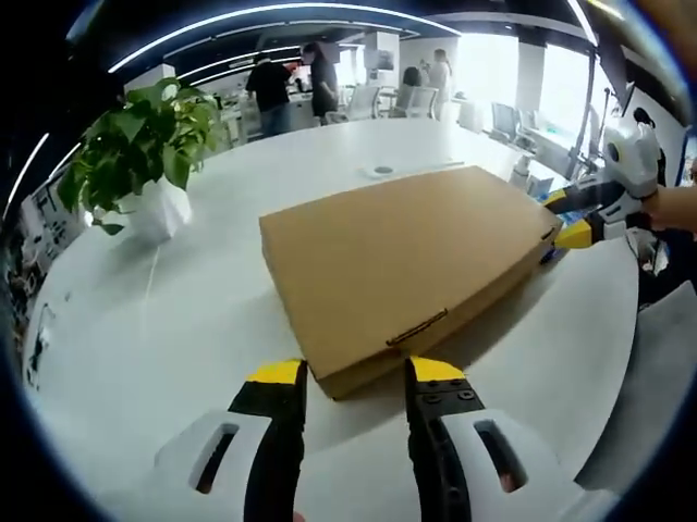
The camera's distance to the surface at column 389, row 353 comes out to 11.3 cm.
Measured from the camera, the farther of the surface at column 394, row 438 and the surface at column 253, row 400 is the surface at column 394, row 438.
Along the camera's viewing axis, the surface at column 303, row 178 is 46.2 cm out.
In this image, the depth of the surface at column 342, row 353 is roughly 10.4 cm.
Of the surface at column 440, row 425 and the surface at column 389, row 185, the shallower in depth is the surface at column 440, row 425.
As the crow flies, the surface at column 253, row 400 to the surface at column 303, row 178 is 45.9 cm.
